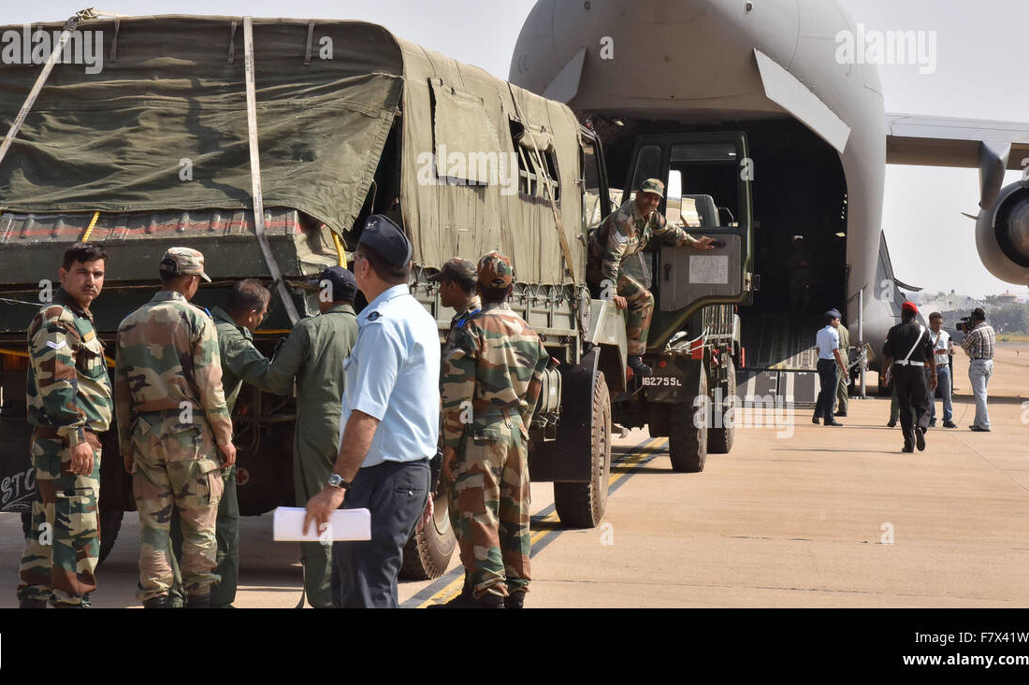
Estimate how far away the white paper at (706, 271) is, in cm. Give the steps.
Edges: (688, 269), (729, 269)
True size ≈ 35.7 cm
Size in the image = 729 - 688 = 41 px
Focal length ≈ 1420 px
Distance from the camera = focal length × true size / size in the image = 1420 × 35.7 / 41 = 1236.4 cm
